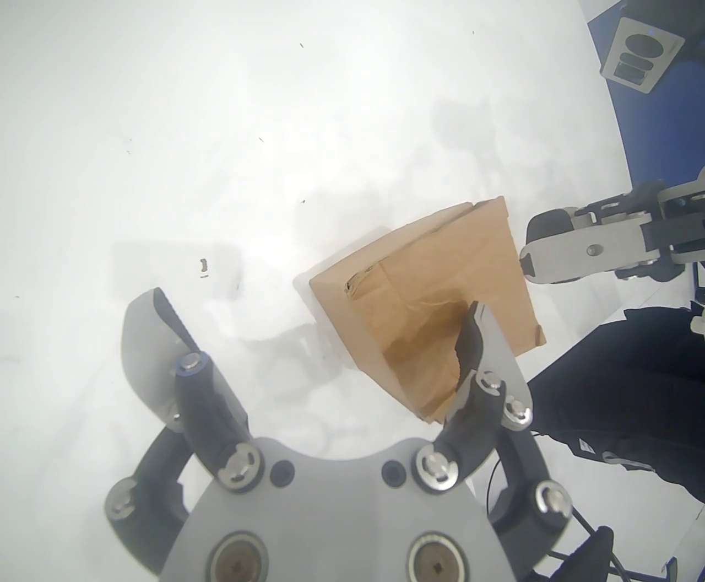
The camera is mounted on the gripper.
Of the surface at (x=596, y=122) and the surface at (x=270, y=297), which is a longer way from the camera? Use a full sentence.

Measured from the camera, the farther of the surface at (x=596, y=122) and the surface at (x=270, y=297) is the surface at (x=596, y=122).

Give the depth of the surface at (x=589, y=353) relative to the camera. Measure in cm. Use a full sentence.

From where the picture was taken, the surface at (x=589, y=353) is about 65.3 centimetres away.

Is the surface at (x=386, y=340) nearer than 30 centimetres to the camera or not? True or false?

True

